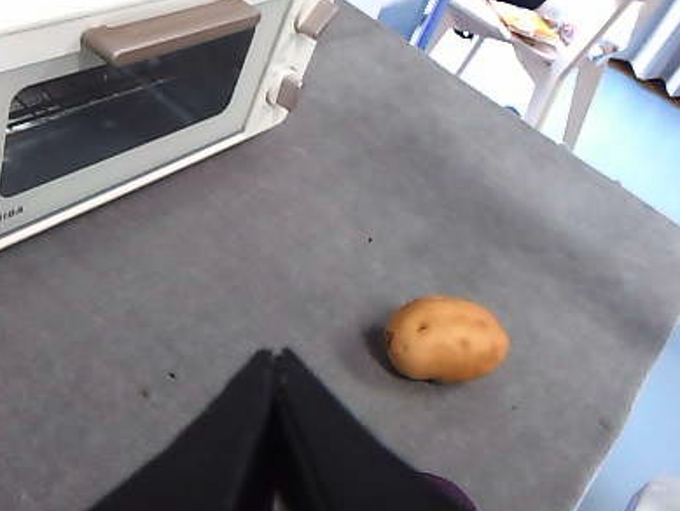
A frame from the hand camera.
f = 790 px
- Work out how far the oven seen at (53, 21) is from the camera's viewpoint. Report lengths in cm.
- 41.3 centimeters
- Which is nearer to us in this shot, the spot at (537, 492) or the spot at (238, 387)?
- the spot at (238, 387)
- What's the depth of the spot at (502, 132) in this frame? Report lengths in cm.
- 94.4 centimeters
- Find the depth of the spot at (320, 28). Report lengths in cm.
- 63.6 centimeters
